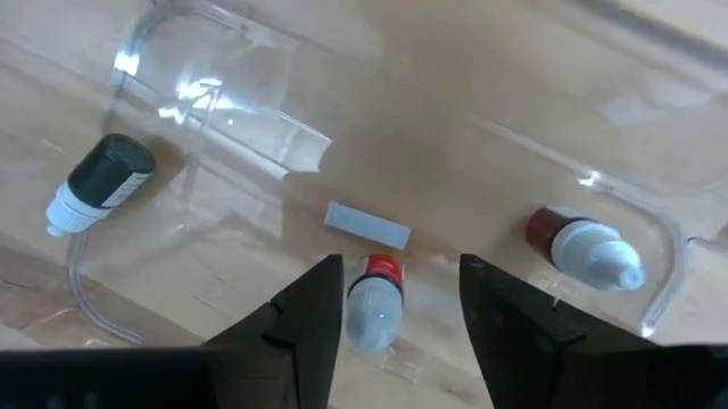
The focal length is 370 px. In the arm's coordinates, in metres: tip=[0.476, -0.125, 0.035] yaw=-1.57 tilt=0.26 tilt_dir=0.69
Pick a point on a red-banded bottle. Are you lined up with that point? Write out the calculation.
Red-banded bottle: at (375, 273)
Where the gripper would land: (412, 239)
Error right in the image ~ -0.010 m
Error up in the image ~ -0.005 m
Image right, in the arm's axes = (cos(yaw), sin(yaw)) = (cos(-1.57), sin(-1.57)) = (0.001, -1.000)
Image up, in the arm's axes = (-sin(yaw), cos(yaw)) = (1.000, 0.001)
Move = error right * image right + error up * image up = -0.010 * (0.001, -1.000) + (-0.005) * (1.000, 0.001) = (-0.005, 0.010) m
New position = tip + move = (0.476, -0.125) + (-0.005, 0.010) = (0.471, -0.115) m
Length of the move = sqrt((-0.005)**2 + 0.010**2) = 0.011 m
Lined up (within 0.02 m)? 0.011 < 0.02, so yes
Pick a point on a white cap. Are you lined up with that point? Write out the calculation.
White cap: at (374, 298)
Where the gripper would land: (412, 239)
Error right in the image ~ -0.009 m
Error up in the image ~ -0.008 m
Image right, in the arm's axes = (cos(yaw), sin(yaw)) = (cos(-1.57), sin(-1.57)) = (0.001, -1.000)
Image up, in the arm's axes = (-sin(yaw), cos(yaw)) = (1.000, 0.001)
Move = error right * image right + error up * image up = -0.009 * (0.001, -1.000) + (-0.008) * (1.000, 0.001) = (-0.008, 0.009) m
New position = tip + move = (0.476, -0.125) + (-0.008, 0.009) = (0.468, -0.116) m
Length of the move = sqrt((-0.008)**2 + 0.009**2) = 0.012 m
Lined up (within 0.02 m)? 0.012 < 0.02, so yes
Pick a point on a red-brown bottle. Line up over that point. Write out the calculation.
Red-brown bottle: at (580, 243)
Where the gripper would land: (412, 239)
Error right in the image ~ 0.048 m
Error up in the image ~ 0.009 m
Image right, in the arm's axes = (cos(yaw), sin(yaw)) = (cos(-1.57), sin(-1.57)) = (0.001, -1.000)
Image up, in the arm's axes = (-sin(yaw), cos(yaw)) = (1.000, 0.001)
Move = error right * image right + error up * image up = 0.048 * (0.001, -1.000) + 0.009 * (1.000, 0.001) = (0.009, -0.048) m
New position = tip + move = (0.476, -0.125) + (0.009, -0.048) = (0.485, -0.173) m
Length of the move = sqrt(0.009**2 + (-0.048)**2) = 0.049 m
Lined up before moving (within 0.02 m)? 0.049 >= 0.02, so no
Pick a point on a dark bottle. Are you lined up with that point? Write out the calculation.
Dark bottle: at (97, 183)
Where the gripper would land: (412, 239)
Error right in the image ~ -0.113 m
Error up in the image ~ 0.022 m
Image right, in the arm's axes = (cos(yaw), sin(yaw)) = (cos(-1.57), sin(-1.57)) = (0.001, -1.000)
Image up, in the arm's axes = (-sin(yaw), cos(yaw)) = (1.000, 0.001)
Move = error right * image right + error up * image up = -0.113 * (0.001, -1.000) + 0.022 * (1.000, 0.001) = (0.022, 0.113) m
New position = tip + move = (0.476, -0.125) + (0.022, 0.113) = (0.498, -0.012) m
Length of the move = sqrt(0.022**2 + 0.113**2) = 0.115 m
Lined up (within 0.02 m)? 0.115 >= 0.02, so no
